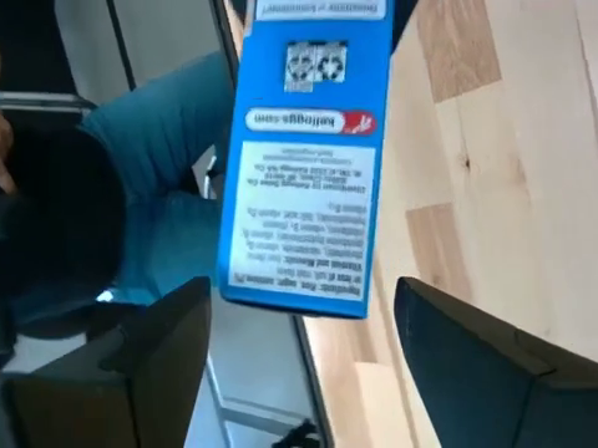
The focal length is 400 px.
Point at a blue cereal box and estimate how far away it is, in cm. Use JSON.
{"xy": [310, 97], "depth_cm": 10.9}
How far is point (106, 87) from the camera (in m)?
2.352
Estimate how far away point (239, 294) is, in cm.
10.6
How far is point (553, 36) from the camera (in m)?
0.244
